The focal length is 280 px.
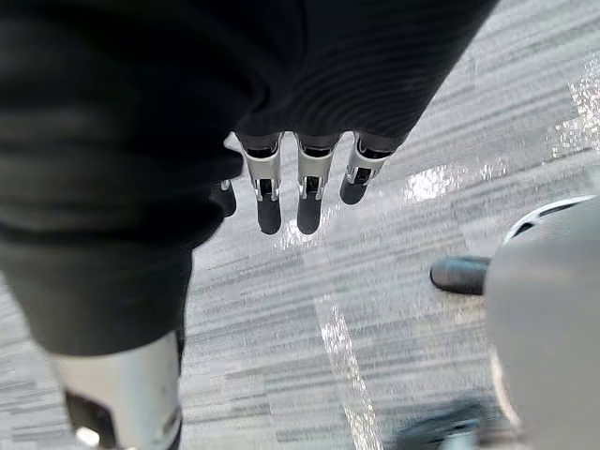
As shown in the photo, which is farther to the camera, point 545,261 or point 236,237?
point 236,237

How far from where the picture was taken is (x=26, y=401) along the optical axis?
2.983 ft

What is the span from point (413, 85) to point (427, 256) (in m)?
0.500

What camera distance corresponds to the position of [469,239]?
49.1 centimetres

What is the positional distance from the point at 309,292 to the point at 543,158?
467 millimetres

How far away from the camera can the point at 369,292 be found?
0.543 m

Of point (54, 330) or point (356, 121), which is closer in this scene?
point (54, 330)

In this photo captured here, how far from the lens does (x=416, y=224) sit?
52.3 cm

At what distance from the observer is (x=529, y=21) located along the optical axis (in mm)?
481

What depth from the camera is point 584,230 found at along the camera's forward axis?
0.124 metres

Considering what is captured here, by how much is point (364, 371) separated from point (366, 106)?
1.834 feet

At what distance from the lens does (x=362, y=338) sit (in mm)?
542

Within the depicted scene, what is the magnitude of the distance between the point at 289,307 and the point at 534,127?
1.792ft

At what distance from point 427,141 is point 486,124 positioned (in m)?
0.098

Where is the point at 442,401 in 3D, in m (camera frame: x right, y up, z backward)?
(0.261, -0.285, -0.489)

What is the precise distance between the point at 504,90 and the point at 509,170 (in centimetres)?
14.3

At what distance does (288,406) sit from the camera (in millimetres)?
583

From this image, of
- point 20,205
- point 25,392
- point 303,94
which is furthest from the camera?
point 25,392

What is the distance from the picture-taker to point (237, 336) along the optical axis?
2.080ft

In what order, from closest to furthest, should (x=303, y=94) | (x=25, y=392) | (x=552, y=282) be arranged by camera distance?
(x=303, y=94), (x=552, y=282), (x=25, y=392)

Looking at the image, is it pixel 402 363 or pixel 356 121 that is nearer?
pixel 356 121

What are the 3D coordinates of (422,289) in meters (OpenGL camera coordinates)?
(0.236, -0.094, -0.513)

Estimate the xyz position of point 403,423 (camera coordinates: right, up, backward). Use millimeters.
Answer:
(200, -334, -508)
